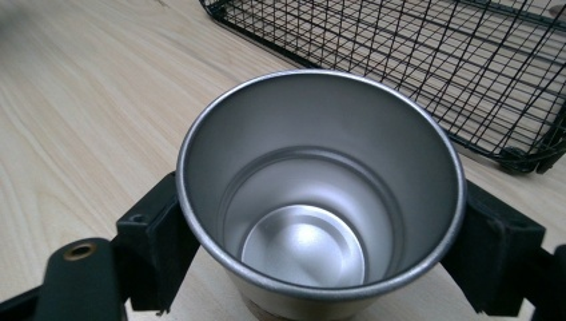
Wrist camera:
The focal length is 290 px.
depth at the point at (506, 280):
6.1 cm
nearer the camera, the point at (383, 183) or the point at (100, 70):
the point at (383, 183)
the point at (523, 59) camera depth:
24.3 cm
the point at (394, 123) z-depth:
8.7 cm
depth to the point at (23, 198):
17.8 cm
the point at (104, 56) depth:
27.2 cm
